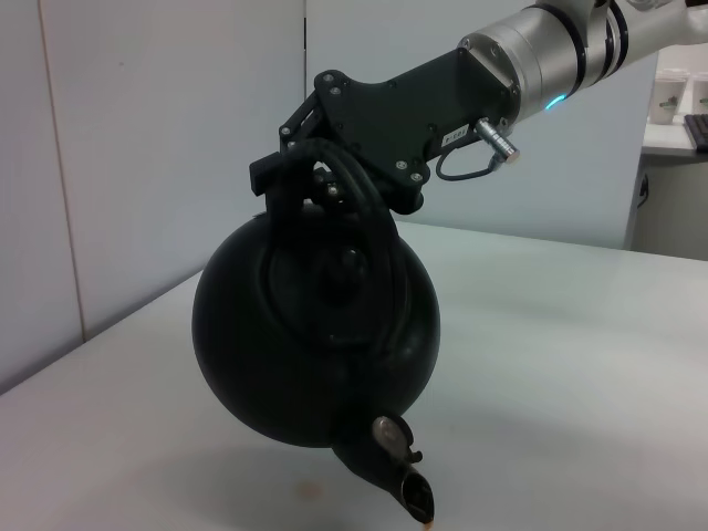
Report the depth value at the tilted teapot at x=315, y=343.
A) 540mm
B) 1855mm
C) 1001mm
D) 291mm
D
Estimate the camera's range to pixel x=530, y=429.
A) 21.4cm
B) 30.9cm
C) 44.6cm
C
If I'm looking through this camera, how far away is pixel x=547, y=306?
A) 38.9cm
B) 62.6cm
B
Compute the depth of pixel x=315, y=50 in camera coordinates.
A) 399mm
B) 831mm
B
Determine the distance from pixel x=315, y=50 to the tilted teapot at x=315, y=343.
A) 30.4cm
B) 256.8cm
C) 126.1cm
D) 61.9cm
D
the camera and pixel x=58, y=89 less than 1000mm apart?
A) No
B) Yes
B
